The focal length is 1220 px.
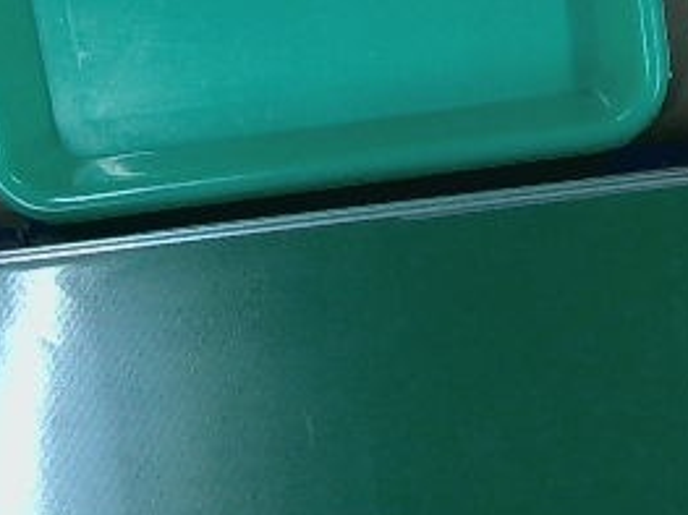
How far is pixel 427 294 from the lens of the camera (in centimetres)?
40.3

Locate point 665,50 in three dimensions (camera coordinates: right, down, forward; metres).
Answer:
(0.115, -0.074, 0.424)

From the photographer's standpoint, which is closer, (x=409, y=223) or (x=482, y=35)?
(x=409, y=223)

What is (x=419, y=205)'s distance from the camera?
0.399m

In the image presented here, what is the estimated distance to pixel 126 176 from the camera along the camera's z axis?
462 millimetres

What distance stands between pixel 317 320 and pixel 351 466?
0.172ft

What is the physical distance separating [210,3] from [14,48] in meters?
0.072

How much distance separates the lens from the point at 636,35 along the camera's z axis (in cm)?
42.5

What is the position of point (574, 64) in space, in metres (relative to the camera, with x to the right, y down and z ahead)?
(0.086, -0.073, 0.448)

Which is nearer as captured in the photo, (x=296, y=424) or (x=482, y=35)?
(x=296, y=424)

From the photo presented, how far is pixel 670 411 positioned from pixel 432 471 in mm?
83

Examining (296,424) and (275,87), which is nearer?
(296,424)

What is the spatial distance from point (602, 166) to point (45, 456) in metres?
0.217

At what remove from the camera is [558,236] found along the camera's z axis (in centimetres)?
39.3

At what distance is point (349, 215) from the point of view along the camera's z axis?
402 mm

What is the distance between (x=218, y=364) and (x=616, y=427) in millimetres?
135

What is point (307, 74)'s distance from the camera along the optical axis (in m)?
0.460

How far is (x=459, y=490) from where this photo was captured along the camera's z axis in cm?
41.8

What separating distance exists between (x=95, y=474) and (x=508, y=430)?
141 millimetres

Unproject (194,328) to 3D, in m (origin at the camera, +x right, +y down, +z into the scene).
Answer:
(-0.049, 0.023, 0.416)

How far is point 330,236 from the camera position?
0.402 meters
